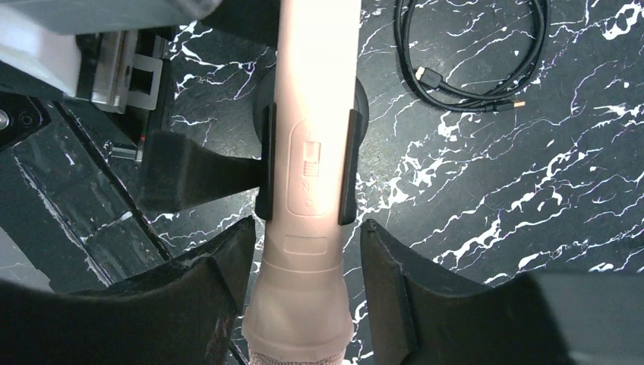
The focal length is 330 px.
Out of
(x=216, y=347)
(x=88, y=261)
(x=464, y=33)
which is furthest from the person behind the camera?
(x=88, y=261)

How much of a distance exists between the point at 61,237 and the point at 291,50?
35.3 cm

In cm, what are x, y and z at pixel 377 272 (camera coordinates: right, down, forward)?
(1.6, 2.6, 9.8)

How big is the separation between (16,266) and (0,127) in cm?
14.5

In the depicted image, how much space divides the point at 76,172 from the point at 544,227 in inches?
19.82

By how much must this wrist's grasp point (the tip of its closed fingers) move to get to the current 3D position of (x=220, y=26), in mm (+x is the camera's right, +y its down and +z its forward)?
(-50, -107, 35)

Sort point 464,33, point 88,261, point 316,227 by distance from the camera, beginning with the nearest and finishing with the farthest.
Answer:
1. point 316,227
2. point 464,33
3. point 88,261

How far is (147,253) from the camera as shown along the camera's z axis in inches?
13.76

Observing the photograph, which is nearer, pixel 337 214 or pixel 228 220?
pixel 337 214

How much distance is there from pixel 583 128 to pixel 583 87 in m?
0.043

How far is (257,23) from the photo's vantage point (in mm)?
174

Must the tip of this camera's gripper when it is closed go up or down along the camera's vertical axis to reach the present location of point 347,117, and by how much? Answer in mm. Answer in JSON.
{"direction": "up", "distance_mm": 45}

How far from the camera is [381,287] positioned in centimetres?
9.1

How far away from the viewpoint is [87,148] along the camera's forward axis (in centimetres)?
32.5

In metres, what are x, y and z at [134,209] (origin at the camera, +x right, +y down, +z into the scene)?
(-0.195, 0.024, 0.339)

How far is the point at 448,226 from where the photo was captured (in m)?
0.360

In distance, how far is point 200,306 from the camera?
0.252ft

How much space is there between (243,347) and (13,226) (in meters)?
0.270

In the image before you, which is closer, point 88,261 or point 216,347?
point 216,347

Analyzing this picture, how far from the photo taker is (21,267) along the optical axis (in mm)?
343

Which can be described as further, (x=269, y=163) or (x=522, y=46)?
(x=522, y=46)

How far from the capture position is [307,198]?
12.7cm

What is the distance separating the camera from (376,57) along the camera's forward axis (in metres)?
0.321

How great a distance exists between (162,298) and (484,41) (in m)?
0.364

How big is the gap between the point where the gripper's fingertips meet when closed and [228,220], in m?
0.217

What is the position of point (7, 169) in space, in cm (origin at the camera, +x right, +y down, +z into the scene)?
(-31.2, -1.6, 32.3)

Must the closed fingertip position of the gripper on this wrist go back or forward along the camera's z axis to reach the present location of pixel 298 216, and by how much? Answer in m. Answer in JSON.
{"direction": "back", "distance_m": 0.021}
